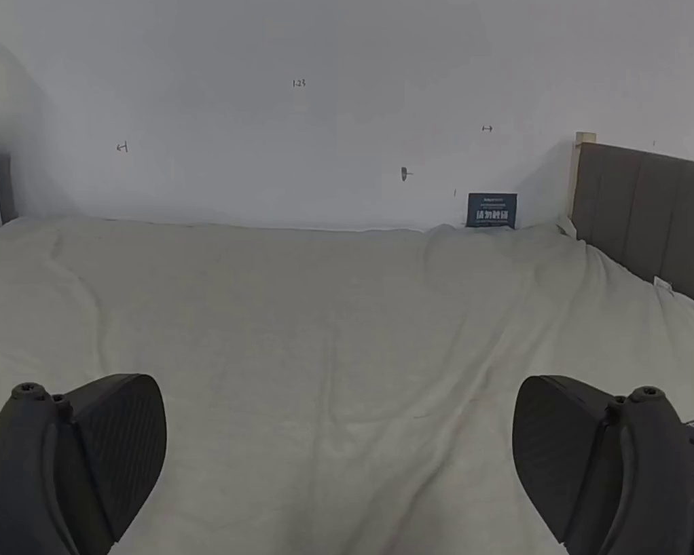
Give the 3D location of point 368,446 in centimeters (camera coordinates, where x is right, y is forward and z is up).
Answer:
(2.5, 42.7, -19.7)

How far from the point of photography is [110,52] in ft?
3.355

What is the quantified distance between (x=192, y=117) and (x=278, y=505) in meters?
1.159

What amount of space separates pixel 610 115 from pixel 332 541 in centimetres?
146.8

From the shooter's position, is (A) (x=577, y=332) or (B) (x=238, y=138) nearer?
(A) (x=577, y=332)

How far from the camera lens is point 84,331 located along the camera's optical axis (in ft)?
1.864

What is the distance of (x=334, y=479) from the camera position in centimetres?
38.5

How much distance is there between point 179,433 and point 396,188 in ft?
3.250

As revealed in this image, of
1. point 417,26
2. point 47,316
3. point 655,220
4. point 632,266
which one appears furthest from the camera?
point 417,26

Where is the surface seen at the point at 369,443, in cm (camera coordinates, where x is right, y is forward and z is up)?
(2.7, 43.2, -19.6)

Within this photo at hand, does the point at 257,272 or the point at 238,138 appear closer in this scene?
the point at 257,272

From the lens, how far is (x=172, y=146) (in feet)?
3.800

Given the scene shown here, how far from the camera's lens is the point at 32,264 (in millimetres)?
768

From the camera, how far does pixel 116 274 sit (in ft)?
2.552

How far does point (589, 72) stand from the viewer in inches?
40.72

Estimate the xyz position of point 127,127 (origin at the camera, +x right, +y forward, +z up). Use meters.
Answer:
(-0.774, 1.132, 0.495)

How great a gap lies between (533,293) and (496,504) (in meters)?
0.493

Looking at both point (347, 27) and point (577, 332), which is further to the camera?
point (347, 27)

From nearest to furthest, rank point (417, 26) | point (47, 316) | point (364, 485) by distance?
point (364, 485) < point (47, 316) < point (417, 26)

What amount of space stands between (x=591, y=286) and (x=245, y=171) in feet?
3.420

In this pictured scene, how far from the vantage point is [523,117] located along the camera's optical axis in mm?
1111

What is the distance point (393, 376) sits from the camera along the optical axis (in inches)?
21.22

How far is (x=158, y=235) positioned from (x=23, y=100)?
92.8cm
